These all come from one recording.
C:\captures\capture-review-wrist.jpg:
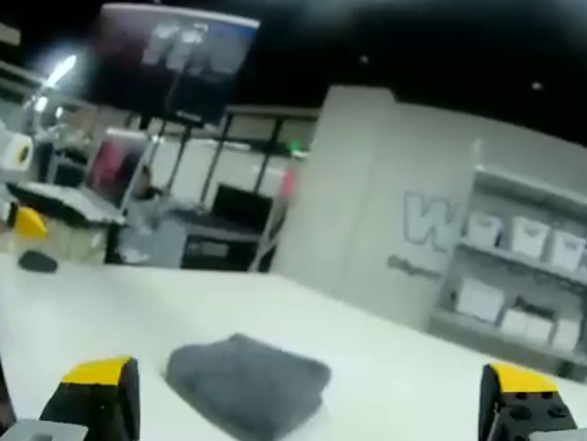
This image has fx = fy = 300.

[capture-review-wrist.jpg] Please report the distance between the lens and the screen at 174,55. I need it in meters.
0.74 m
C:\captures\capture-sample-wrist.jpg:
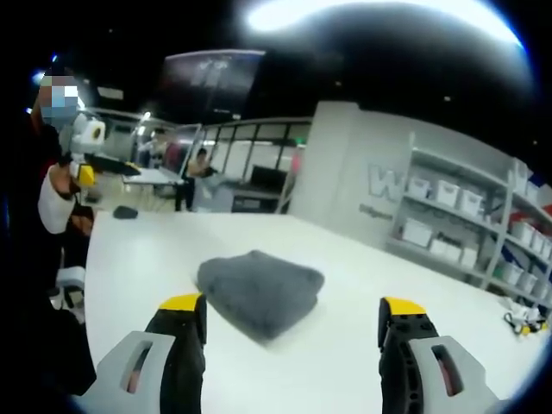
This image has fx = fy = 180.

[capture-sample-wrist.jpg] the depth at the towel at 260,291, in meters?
0.27 m
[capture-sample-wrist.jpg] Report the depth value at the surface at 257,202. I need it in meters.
2.76 m
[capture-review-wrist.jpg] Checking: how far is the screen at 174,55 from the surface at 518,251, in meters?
2.28 m
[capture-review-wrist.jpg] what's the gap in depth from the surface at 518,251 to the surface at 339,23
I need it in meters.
0.75 m
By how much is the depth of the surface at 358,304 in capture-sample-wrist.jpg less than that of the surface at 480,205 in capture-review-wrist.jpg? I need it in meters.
2.08 m
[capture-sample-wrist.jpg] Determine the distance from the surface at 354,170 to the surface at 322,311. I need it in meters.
2.74 m
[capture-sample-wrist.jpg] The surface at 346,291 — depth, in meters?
0.43 m
